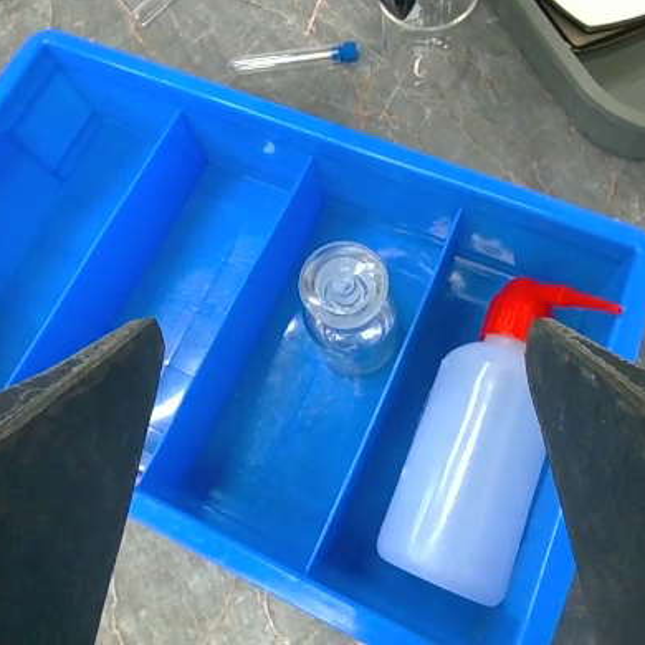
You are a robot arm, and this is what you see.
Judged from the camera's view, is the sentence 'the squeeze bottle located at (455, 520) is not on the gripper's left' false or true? true
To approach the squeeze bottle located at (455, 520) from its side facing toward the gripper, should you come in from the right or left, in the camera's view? left
